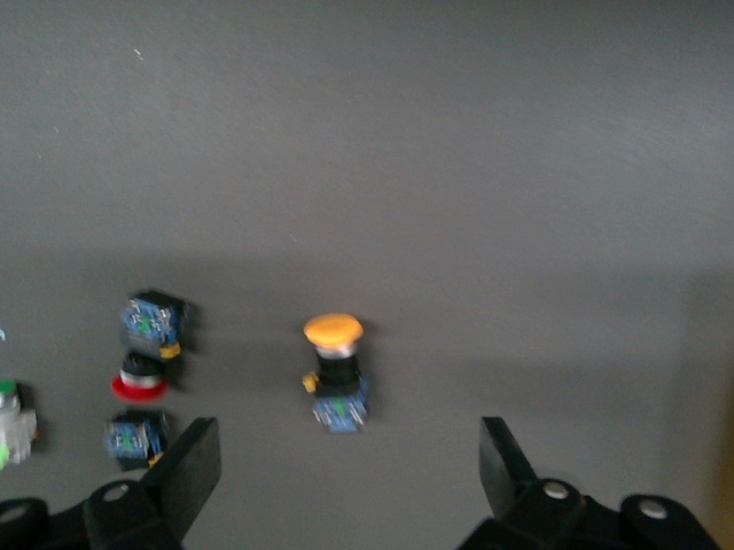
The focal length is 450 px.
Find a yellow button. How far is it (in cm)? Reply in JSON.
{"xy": [333, 331], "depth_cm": 31.5}
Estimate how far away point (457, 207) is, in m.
0.30
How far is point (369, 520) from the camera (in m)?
0.37
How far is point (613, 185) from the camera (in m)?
0.29
